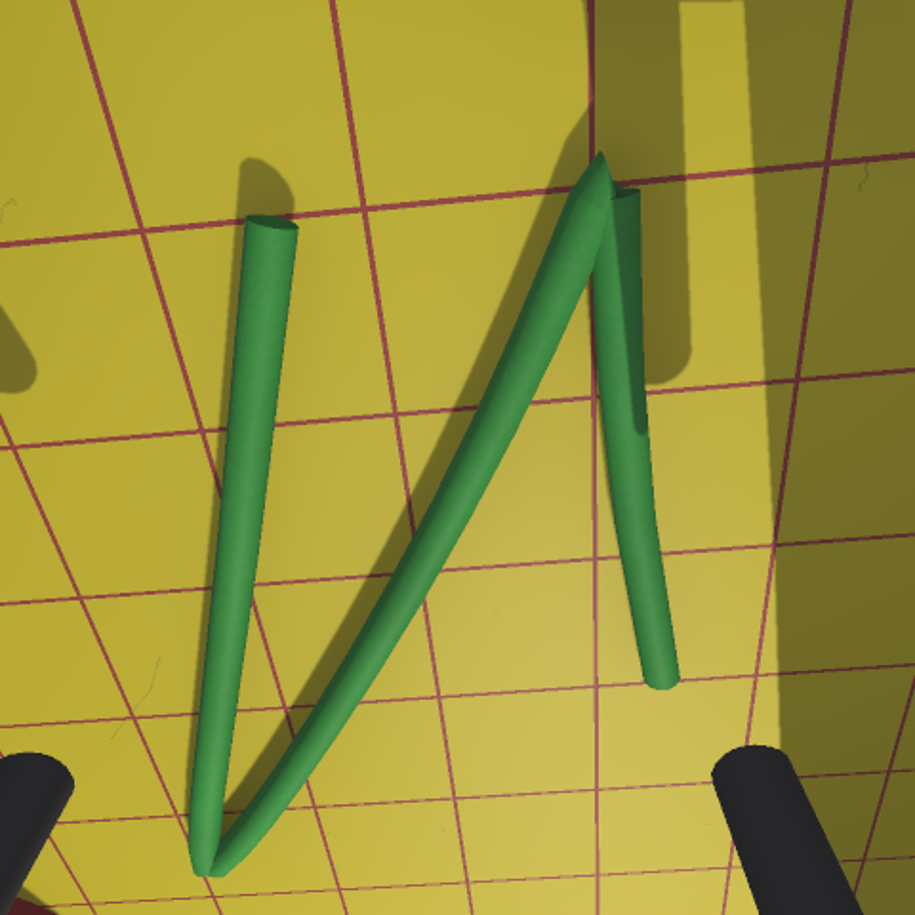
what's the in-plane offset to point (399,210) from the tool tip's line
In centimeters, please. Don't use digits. Zero centimetres right and six centimetres up.
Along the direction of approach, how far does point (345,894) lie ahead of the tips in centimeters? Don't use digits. Four centimetres.
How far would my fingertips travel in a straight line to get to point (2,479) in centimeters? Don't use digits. Eight centimetres.
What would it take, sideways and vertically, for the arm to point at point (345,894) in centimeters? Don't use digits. Two centimetres left and nine centimetres down.
